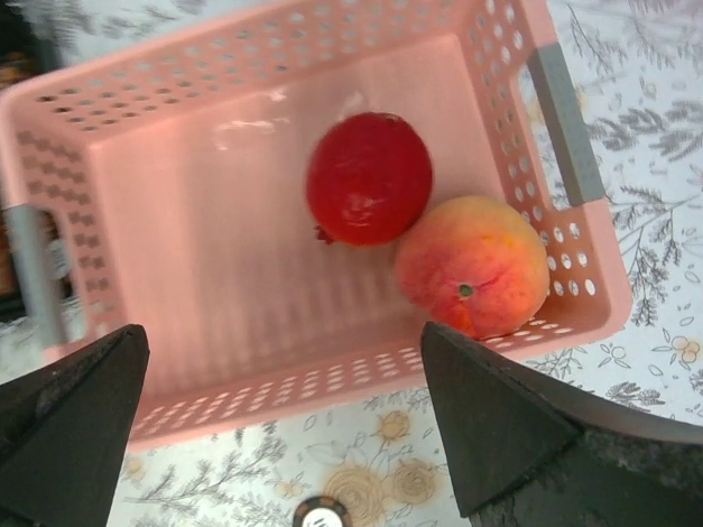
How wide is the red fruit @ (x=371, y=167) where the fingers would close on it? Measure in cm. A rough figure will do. about 7 centimetres
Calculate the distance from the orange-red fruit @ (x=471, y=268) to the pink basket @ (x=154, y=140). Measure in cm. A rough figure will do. about 23 centimetres
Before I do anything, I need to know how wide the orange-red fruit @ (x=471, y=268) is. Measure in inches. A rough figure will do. about 3 inches
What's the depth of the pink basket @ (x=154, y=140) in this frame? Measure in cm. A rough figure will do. about 34 centimetres
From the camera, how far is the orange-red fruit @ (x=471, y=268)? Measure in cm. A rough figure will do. about 25 centimetres
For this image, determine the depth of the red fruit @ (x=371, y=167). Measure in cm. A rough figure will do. about 25 centimetres
